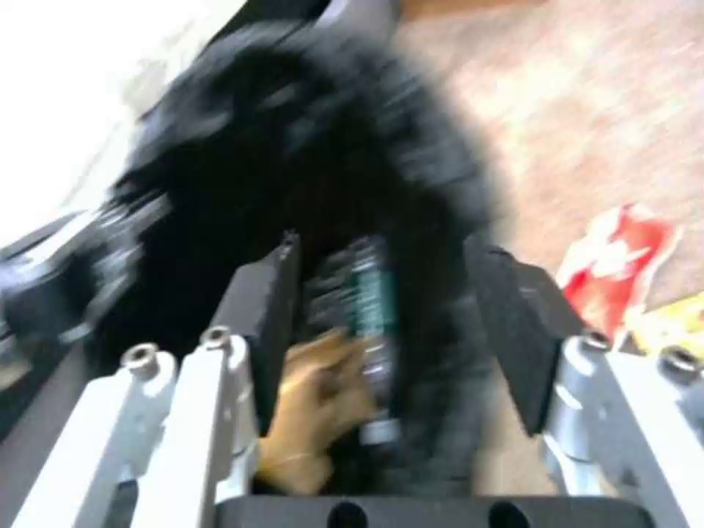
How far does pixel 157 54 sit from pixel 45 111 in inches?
7.27

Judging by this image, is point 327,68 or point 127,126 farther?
point 127,126

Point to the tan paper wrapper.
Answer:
[315,410]

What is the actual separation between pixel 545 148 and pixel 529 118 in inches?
2.93

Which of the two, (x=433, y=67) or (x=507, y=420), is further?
(x=433, y=67)

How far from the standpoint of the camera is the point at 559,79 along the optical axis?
0.690 m

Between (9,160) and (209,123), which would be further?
(9,160)

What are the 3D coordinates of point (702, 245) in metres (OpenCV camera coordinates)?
(0.443, -0.019, 0.450)

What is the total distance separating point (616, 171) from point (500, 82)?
0.295 meters

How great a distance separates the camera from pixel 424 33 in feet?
3.245

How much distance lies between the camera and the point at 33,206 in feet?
1.645

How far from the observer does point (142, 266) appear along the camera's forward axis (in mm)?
229

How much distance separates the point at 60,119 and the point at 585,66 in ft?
2.903

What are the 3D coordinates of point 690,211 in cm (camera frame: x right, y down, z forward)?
(45.2, -5.4, 47.5)

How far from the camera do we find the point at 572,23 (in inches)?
29.41

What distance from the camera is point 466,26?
3.004 ft

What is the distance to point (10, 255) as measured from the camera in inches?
7.55

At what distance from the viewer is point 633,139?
56.0 cm
